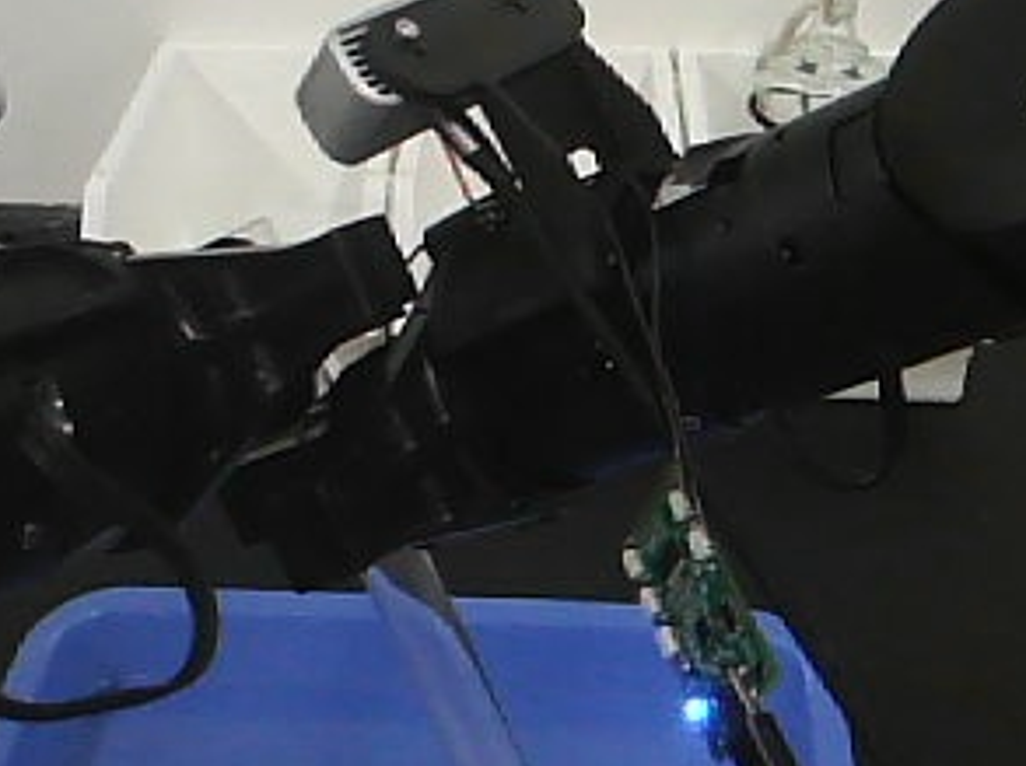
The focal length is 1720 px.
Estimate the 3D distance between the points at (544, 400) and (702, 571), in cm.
6.5
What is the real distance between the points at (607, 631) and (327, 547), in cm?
39.8
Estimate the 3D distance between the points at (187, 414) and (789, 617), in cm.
13.6
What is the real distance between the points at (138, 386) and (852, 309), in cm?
14.8
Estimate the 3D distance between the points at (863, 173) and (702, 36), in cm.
71.8
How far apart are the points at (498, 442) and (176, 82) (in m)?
0.696
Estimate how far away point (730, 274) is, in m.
0.348
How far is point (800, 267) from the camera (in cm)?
33.8
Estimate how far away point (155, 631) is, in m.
0.722
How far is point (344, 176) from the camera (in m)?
1.082
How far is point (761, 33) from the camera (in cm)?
104.6
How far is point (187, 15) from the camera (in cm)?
104.6
